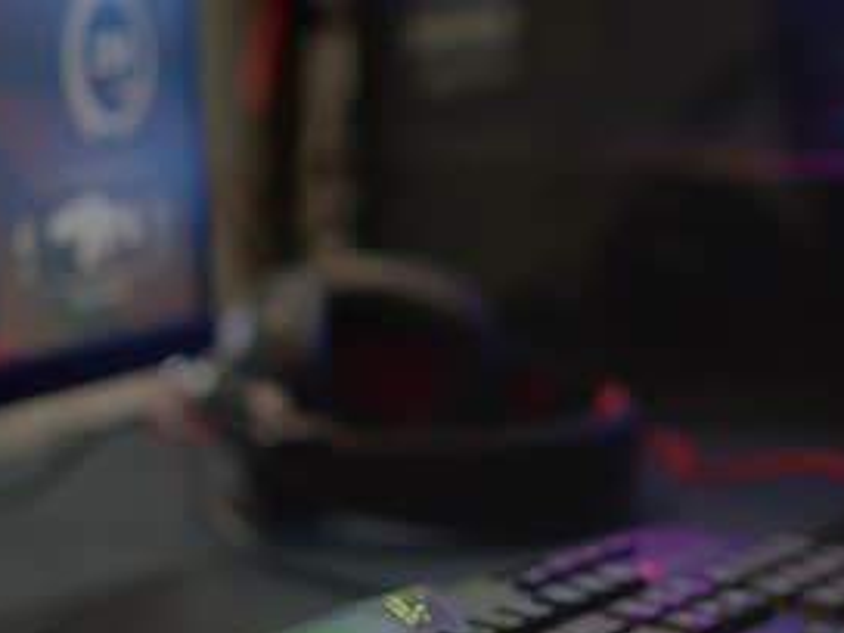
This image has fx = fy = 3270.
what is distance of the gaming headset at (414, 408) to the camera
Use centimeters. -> It's about 134.8 cm away.
